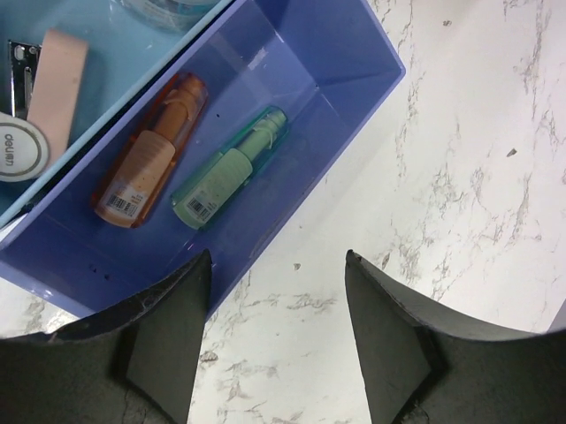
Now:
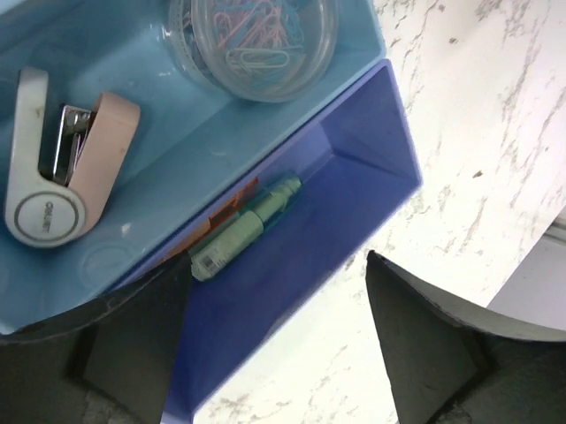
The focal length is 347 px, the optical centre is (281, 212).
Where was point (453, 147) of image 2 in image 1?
[474, 127]
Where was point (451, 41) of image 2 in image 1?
[445, 23]
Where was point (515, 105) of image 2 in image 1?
[537, 74]
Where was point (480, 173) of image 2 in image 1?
[514, 151]
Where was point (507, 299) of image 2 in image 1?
out of view
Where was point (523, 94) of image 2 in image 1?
[543, 61]
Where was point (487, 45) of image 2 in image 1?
[487, 20]
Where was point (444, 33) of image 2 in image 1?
[435, 17]
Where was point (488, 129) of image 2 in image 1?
[511, 104]
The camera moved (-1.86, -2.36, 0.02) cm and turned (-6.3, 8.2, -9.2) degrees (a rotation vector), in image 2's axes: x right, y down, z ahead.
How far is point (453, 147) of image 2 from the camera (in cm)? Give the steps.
Same point in image 1: (474, 127)
Lens distortion: small
Without the rotation = (474, 127) rotated by (6.3, -8.2, 9.2) degrees = (431, 120)
Parallax in y = 120 - 147 = -27 px
Pixels from centre = 120 - 212 = -92 px
Depth = (focal length * move down - pixels from centre * move ahead) / parallax = (347 * (-2.36) - (-92) * 0.02) / (-27) = (-818.92 - (-1.84)) / (-27) = -817.08 / (-27) = 30.3 cm
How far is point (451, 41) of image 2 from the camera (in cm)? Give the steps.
Same point in image 1: (445, 23)
Lens distortion: small
Without the rotation = (445, 23) rotated by (6.3, -8.2, 9.2) degrees = (426, 10)
Parallax in y = 10 - 41 = -31 px
Pixels from centre = 10 - 212 = -202 px
Depth = (focal length * move down - pixels from centre * move ahead) / parallax = (347 * (-2.36) - (-202) * 0.02) / (-31) = (-818.92 - (-4.04)) / (-31) = -814.88 / (-31) = 26.3 cm
